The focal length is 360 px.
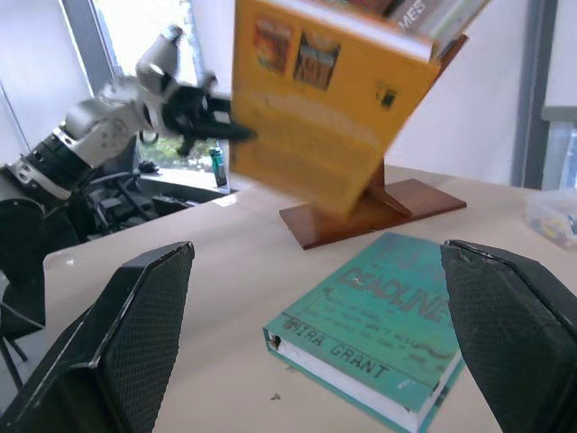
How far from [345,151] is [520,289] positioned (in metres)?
0.313

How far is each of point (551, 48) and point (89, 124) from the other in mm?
916

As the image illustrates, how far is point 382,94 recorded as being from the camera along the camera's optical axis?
0.311 meters

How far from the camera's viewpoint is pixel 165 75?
370mm

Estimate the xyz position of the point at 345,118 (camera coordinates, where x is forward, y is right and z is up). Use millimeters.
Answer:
(340, 58, 97)

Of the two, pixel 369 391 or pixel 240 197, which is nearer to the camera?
pixel 369 391

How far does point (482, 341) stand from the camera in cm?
7.9

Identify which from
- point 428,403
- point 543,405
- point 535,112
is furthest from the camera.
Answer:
point 535,112

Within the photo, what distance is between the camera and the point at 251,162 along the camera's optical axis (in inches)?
16.39

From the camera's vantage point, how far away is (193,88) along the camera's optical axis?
1.275ft

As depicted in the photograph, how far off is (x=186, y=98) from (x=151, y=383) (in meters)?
0.363

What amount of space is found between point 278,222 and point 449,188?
35.0 cm

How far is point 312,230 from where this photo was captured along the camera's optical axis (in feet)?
1.923

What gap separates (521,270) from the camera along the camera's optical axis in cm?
7.3

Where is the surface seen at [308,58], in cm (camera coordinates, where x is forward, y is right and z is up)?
(30.7, 2.1, 14.1)

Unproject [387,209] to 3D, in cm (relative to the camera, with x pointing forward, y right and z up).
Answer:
(61.2, 17.6, 1.6)

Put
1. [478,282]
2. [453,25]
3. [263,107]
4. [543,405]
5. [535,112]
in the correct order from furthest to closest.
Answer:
[535,112] → [453,25] → [263,107] → [478,282] → [543,405]

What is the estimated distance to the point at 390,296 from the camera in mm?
372

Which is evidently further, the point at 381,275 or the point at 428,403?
the point at 381,275

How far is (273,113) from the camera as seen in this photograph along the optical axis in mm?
359

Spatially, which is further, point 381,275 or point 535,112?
point 535,112

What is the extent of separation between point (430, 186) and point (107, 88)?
0.593 meters

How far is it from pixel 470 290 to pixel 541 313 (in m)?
0.022
